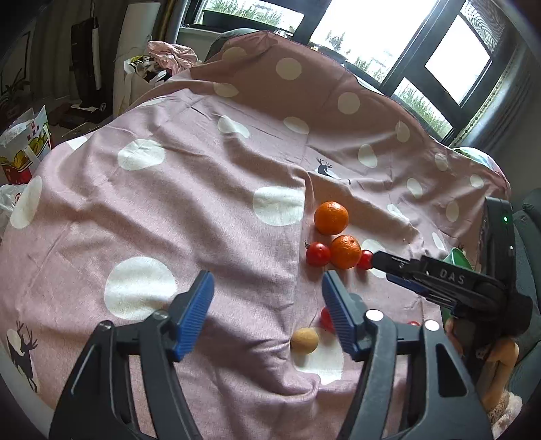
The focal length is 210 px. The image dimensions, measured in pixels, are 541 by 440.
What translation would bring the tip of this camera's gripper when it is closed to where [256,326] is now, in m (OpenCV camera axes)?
(-0.011, 0.046, 0.014)

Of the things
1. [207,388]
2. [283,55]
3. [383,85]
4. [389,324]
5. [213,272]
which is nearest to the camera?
[389,324]

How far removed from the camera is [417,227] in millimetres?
424

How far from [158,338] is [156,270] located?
0.400 ft

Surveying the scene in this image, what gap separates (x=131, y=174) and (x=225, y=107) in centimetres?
27.1

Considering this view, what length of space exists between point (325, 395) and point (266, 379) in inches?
2.09

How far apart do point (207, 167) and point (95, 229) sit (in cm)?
16.0

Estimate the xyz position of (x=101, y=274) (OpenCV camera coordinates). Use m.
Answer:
(-0.151, 0.047, 0.134)

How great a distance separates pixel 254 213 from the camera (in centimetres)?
23.8

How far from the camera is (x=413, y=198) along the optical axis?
0.50 meters

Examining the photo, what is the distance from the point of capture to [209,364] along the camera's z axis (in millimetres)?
130

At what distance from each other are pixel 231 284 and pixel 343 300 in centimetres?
11.6

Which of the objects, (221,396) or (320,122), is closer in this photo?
(221,396)

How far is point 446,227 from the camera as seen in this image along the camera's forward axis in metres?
0.50

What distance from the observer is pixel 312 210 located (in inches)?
11.76

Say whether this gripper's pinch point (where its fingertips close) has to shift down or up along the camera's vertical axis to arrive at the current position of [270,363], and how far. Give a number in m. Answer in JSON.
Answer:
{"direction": "down", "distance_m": 0.068}

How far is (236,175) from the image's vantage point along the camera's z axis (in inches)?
10.25

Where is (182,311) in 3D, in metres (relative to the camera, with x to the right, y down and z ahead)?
(-0.038, 0.039, 0.077)

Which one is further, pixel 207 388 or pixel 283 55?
pixel 283 55

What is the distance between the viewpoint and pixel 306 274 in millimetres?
231

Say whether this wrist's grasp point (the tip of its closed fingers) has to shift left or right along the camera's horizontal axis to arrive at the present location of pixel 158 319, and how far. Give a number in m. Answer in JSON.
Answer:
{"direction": "left", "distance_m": 0.046}

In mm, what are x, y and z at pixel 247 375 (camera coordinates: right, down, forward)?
(-18, 117, 125)

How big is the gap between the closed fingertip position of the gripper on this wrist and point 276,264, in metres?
0.06

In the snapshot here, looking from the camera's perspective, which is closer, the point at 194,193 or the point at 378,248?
the point at 194,193

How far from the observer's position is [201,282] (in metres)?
0.10

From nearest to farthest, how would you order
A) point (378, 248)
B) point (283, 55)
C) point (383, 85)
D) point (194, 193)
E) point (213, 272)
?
point (213, 272), point (194, 193), point (378, 248), point (283, 55), point (383, 85)

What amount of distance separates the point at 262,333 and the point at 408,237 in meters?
0.35
